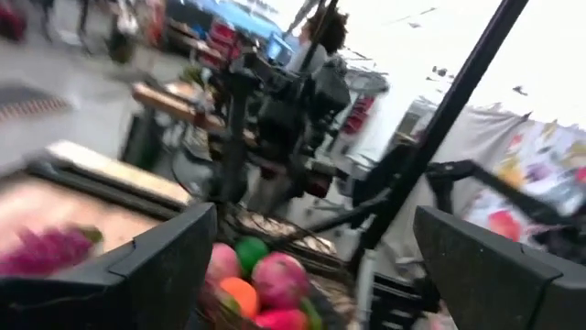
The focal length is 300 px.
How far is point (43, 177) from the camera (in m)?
0.59
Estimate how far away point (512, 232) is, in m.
2.19
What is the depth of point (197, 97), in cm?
180.4
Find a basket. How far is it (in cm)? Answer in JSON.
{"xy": [312, 250], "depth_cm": 72.0}
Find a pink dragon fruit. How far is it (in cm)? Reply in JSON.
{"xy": [279, 275], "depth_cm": 46.6}
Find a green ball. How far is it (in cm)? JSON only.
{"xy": [251, 248], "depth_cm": 54.9}
